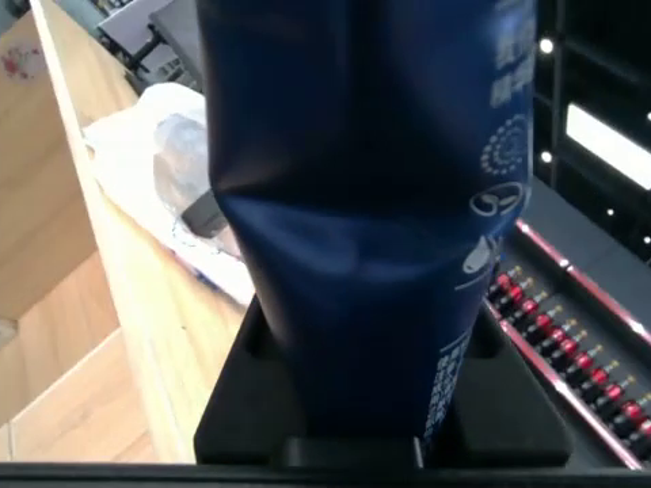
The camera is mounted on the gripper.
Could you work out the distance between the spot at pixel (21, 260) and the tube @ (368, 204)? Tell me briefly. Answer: Just about 131.8 centimeters.
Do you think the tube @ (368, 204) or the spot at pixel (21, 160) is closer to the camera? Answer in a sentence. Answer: I'd say the tube @ (368, 204).
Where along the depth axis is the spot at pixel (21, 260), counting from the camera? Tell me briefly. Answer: Roughly 111.7 centimeters.
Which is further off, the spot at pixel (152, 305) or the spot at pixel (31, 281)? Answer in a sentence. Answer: The spot at pixel (31, 281) is deeper.
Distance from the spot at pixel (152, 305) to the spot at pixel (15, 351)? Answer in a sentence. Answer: The distance is about 105.9 centimeters.
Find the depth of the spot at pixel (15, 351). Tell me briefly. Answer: About 117.5 centimeters from the camera.
